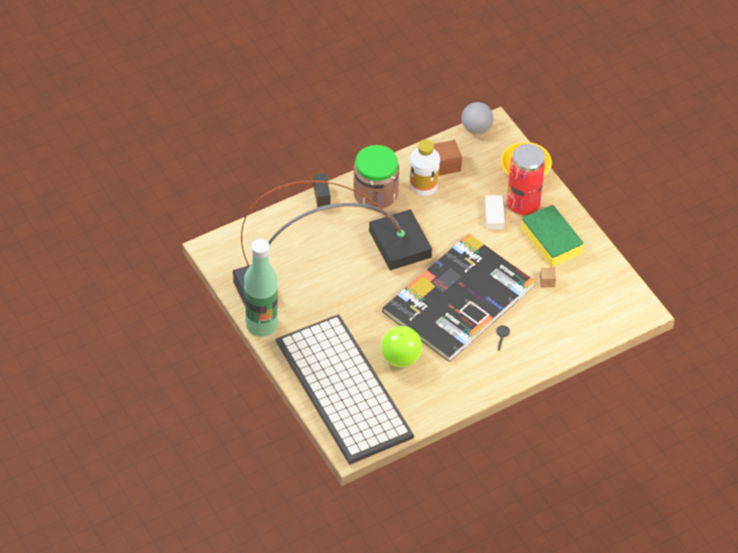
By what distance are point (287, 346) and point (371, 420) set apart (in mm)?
225

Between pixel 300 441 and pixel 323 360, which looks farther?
pixel 300 441

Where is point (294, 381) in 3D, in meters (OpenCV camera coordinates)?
(-0.135, 0.190, 4.457)

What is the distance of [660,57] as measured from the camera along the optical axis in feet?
20.517

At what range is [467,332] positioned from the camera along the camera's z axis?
14.807 ft

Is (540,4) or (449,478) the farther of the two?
(540,4)

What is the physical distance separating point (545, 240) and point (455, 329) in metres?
0.265

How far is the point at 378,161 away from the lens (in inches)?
183.18

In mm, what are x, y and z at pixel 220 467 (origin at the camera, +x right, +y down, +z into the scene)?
(-329, 425, 5462)

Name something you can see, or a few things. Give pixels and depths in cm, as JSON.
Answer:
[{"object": "block", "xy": [494, 213], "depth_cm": 468.0}, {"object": "bottle", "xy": [424, 169], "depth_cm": 466.8}]

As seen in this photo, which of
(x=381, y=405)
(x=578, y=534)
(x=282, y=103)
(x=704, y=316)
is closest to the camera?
(x=381, y=405)

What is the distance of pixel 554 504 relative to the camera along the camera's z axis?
5.422 m

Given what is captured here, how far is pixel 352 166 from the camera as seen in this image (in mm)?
6008

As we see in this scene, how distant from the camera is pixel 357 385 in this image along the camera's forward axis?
4.433 metres

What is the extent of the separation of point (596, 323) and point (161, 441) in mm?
1329

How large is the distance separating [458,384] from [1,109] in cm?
205.3

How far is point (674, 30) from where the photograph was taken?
6.312m

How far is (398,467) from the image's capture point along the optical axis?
17.953 feet
